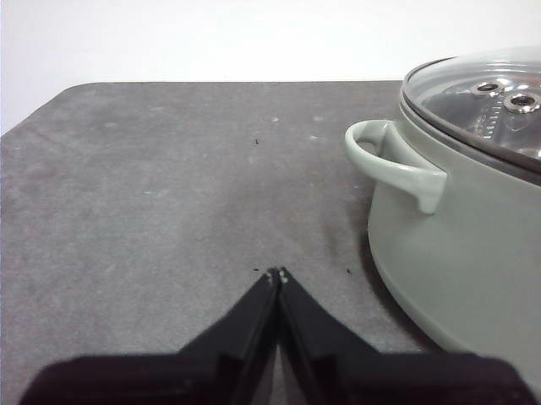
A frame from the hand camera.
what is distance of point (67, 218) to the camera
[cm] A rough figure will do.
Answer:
~35 cm
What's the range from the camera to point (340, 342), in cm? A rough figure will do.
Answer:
~8 cm
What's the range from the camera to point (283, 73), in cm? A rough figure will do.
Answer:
~72 cm
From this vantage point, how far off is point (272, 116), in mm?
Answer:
~574 mm
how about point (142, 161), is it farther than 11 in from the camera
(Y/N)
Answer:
Y
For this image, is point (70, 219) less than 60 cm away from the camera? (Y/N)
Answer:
Y
